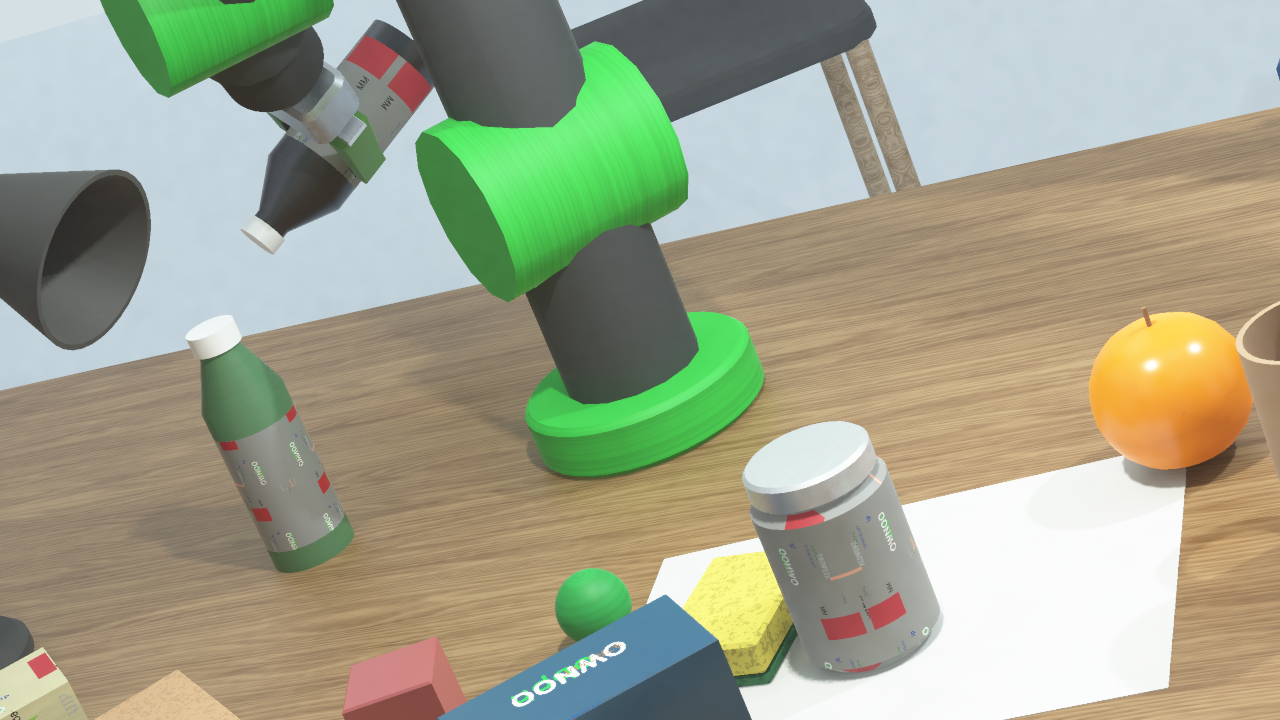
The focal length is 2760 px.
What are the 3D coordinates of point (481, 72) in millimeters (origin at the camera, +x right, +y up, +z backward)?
(-89, 161, -1544)

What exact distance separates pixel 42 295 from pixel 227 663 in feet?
0.833

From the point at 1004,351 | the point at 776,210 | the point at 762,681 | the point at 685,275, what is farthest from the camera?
the point at 776,210

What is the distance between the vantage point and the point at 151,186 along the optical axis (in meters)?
5.248

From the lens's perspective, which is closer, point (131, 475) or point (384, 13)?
point (131, 475)

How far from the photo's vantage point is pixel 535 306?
1.618 m

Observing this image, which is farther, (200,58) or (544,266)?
(200,58)

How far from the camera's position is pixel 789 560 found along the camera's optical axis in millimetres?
1282

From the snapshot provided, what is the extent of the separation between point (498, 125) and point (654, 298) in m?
0.140

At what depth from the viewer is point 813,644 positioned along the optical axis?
130.5cm

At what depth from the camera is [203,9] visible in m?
1.715

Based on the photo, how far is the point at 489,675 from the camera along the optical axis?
4.739 feet

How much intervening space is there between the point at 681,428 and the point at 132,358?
287.4cm

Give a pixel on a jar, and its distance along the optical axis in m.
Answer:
(840,547), 1.271 m

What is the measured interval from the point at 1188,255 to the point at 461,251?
42.3 centimetres

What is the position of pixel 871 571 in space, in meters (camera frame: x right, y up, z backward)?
(0.107, -0.098, -1.278)

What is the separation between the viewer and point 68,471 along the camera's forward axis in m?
1.968

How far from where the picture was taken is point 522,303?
1.932m
